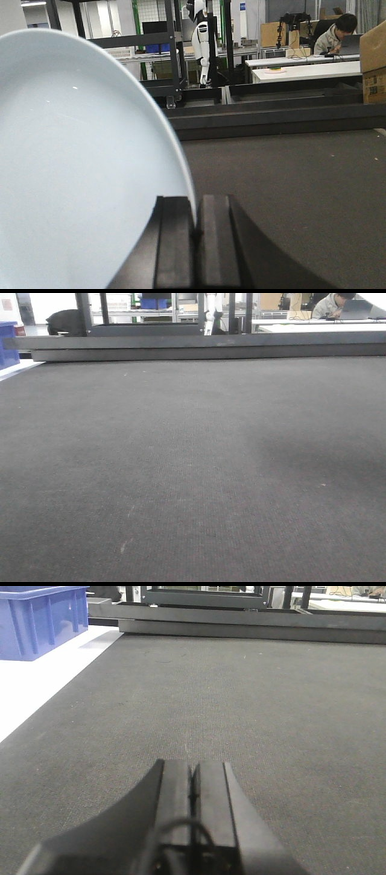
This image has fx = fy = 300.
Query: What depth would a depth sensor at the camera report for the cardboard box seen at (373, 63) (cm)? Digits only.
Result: 101.6
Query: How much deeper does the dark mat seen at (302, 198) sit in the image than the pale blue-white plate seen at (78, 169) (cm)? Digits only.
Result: 46.8
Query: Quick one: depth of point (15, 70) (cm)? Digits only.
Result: 15.9
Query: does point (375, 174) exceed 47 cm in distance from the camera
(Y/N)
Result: Y
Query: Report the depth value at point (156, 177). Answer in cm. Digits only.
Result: 14.3
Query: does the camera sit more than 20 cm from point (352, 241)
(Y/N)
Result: Y
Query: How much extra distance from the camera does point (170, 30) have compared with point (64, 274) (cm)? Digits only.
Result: 151.5
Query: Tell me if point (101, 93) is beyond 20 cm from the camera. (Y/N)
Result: N
